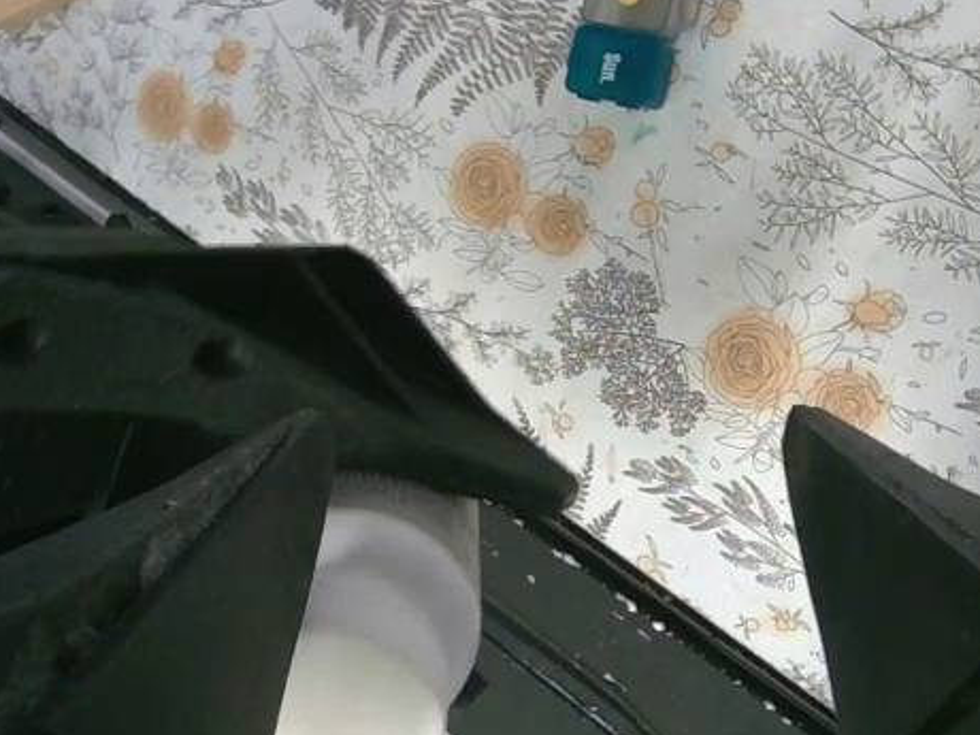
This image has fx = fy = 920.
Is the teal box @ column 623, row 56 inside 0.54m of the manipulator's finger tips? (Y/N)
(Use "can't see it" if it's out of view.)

Y

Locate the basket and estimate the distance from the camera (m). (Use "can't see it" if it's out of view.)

can't see it

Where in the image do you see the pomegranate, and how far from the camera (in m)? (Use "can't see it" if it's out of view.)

can't see it

